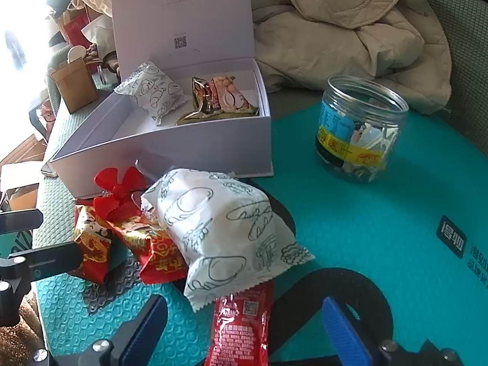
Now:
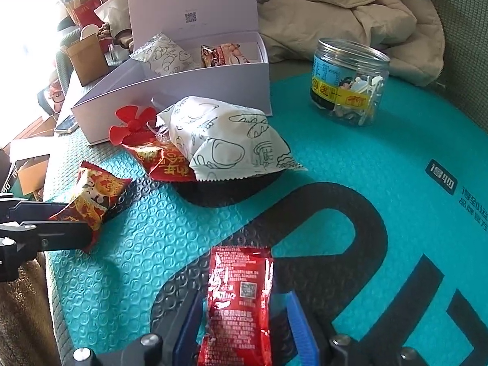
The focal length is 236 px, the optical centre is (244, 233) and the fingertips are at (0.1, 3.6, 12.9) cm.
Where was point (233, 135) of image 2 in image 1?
[232, 242]
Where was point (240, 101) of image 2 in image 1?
[237, 163]
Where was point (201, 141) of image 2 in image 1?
[195, 256]
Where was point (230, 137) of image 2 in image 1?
[229, 247]
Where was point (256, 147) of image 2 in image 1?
[259, 250]
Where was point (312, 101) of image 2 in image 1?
[317, 153]
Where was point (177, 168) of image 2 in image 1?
[169, 262]
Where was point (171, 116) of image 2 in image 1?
[157, 198]
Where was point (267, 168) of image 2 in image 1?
[271, 268]
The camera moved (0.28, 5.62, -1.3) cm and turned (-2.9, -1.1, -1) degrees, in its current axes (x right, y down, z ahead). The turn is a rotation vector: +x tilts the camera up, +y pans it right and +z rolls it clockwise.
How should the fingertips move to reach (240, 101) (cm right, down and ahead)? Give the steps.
Same point in image 1: (237, 163)
Lens distortion: too large to triangulate
Depth ≈ 20.1 cm
Right of the camera ≈ -0.3 cm
Down from the camera ≈ -12.7 cm
Offset = (right, down, depth) - fingertips = (-0.3, -12.7, 20.1) - (0.1, 3.6, 12.9) = (-0.4, -16.3, 7.2) cm
Between the fingers? no
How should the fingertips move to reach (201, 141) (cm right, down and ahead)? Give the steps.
Same point in image 1: (195, 256)
Lens distortion: small
Corrected for the turn = (195, 256) rotated by (2.9, 1.1, 1) degrees = (200, 243)
Parallax in y = 243 - 141 = 102 px
Pixels from centre = 243 - 233 = 10 px
Depth = (focal length × move down - pixels from centre × move ahead) / parallax = (236 × 5.62 - 10 × (-1.3)) / 102 = (1326.32 - (-13)) / 102 = 1339.32 / 102 = 13.1 cm
Right of the camera ≈ -2.5 cm
Down from the camera ≈ -5.5 cm
Offset = (right, down, depth) - fingertips = (-2.5, -5.5, 13.1) - (0.1, 3.6, 12.9) = (-2.6, -9.1, 0.2) cm
Between the fingers? no
